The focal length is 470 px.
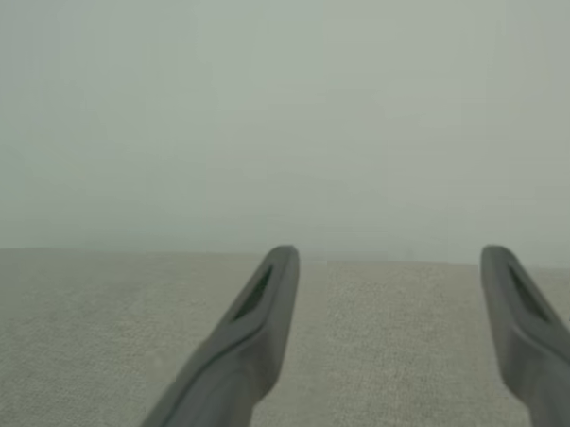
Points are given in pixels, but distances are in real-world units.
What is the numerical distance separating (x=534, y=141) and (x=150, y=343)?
453 millimetres

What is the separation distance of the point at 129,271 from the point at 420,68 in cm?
39.6

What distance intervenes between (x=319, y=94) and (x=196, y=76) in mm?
173

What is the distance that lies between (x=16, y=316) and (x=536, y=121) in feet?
1.855

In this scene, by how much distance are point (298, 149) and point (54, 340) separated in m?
0.354

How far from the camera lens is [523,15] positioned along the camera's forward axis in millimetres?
466

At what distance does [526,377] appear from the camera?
0.073 m

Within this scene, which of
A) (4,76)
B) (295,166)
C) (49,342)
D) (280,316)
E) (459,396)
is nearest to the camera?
(280,316)

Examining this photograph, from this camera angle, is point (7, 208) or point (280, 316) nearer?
point (280, 316)

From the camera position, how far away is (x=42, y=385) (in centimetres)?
35.6

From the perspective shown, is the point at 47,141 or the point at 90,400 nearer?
the point at 90,400

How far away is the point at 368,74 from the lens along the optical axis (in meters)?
0.560

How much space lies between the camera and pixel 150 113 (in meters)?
0.709

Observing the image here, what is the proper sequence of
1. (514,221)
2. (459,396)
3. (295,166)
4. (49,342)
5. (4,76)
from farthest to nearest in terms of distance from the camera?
(4,76), (295,166), (514,221), (49,342), (459,396)

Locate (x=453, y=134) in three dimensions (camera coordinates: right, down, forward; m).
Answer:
(0.203, -0.099, 0.540)

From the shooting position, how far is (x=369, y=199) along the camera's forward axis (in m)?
0.615

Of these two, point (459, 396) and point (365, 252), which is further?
point (365, 252)

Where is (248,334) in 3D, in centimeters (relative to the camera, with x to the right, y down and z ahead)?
(-0.6, 2.0, 8.1)

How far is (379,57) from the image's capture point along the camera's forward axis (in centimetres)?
54.7

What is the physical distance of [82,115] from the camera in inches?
29.97

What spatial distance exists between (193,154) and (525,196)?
459 millimetres

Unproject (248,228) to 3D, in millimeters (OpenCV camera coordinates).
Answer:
(-52, 20, 710)

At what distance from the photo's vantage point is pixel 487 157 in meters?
0.533
